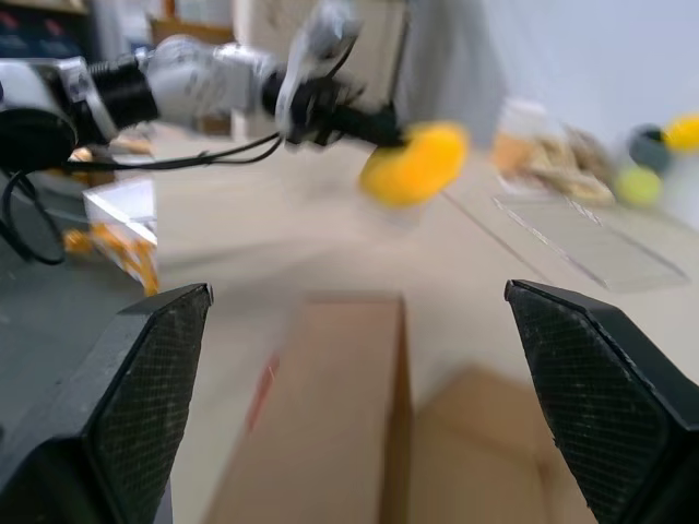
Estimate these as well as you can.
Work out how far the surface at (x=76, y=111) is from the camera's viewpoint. 336 mm
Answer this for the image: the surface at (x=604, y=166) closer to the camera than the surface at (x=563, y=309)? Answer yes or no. no
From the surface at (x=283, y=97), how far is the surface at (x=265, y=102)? 33 mm
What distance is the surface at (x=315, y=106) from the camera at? 366 mm
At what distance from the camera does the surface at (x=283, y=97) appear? 369 mm
